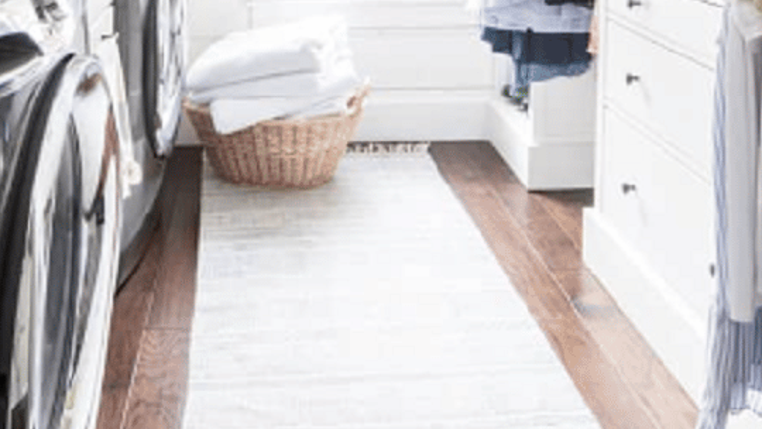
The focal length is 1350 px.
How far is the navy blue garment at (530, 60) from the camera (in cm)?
399.6
